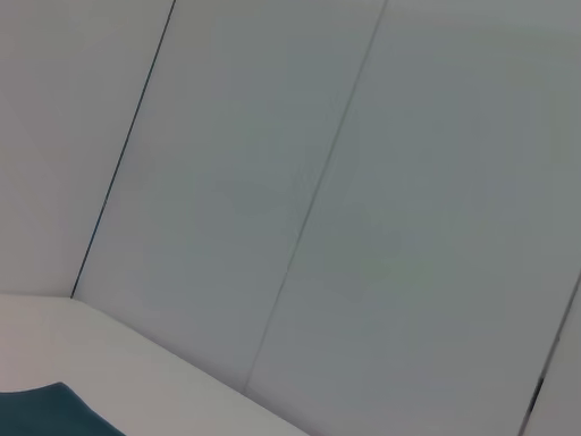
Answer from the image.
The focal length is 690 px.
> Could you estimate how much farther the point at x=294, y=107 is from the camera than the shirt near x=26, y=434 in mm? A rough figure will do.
399 mm
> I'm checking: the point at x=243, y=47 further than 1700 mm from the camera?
No
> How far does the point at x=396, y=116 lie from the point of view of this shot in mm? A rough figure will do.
973 mm
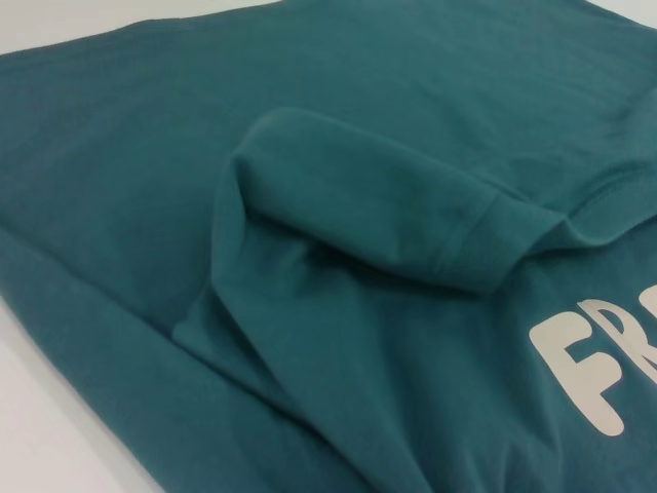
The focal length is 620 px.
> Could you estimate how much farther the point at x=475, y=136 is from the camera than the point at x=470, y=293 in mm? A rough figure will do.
92 mm
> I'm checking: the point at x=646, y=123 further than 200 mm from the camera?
Yes
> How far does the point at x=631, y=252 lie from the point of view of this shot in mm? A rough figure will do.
306 mm
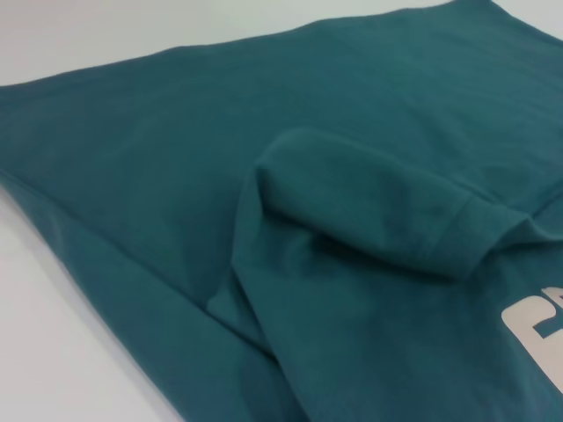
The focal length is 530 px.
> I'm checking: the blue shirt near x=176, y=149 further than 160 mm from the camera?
Yes
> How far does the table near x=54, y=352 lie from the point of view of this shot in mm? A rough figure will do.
240 mm
